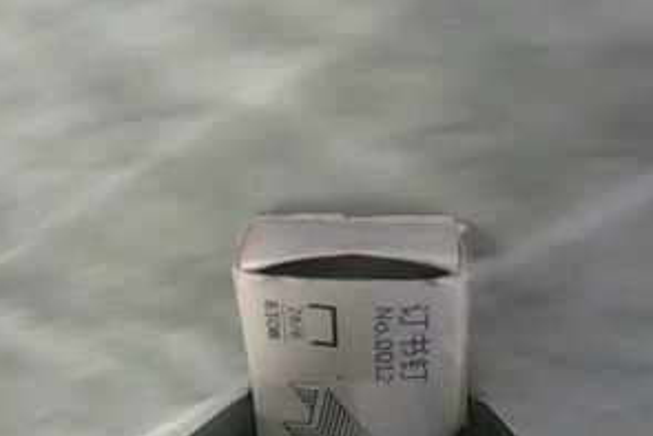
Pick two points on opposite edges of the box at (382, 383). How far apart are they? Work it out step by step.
True size ≈ 3.1 cm
Edge pixels: (253, 383), (465, 383)
Apparent size = 465 − 253 = 212 px
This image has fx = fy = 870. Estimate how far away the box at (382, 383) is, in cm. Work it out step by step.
Distance from the camera = focal length × true size ÷ apparent size = 870 × 3.1 ÷ 212 = 12.7 cm
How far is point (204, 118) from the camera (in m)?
0.120
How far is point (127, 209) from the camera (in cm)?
12.8
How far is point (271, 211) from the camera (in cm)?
12.8
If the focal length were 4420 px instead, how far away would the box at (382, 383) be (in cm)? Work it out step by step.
Distance from the camera = focal length × true size ÷ apparent size = 4420 × 3.1 ÷ 212 = 64.6 cm
